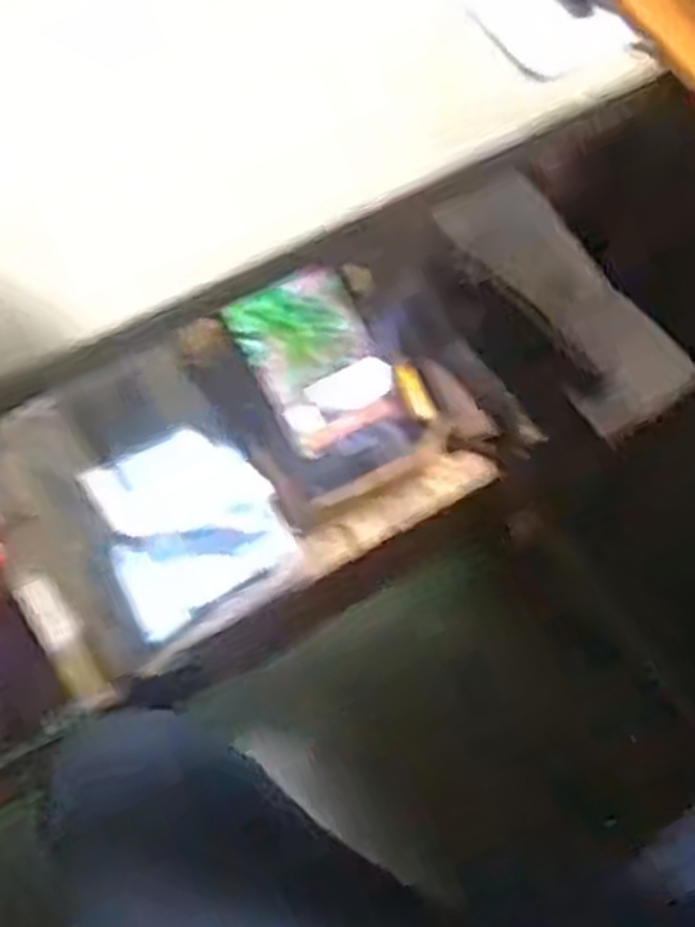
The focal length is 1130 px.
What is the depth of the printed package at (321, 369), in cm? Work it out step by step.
Opposite edges: (276, 282), (376, 477)
Physical size ~ 12.9 cm
Size in pixels = sqrt((376 - 276)**2 + (477 - 282)**2) = 219 px
Distance from the camera = focal length * physical size / size in pixels = 1130 * 12.9 / 219 = 66.6 cm
